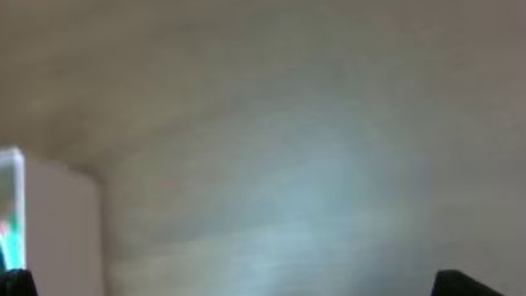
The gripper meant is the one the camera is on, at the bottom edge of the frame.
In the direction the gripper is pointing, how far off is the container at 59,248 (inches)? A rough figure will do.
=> 6
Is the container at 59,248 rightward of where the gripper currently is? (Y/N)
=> N
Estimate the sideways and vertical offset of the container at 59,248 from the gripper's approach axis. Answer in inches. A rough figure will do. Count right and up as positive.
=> (-5, -5)
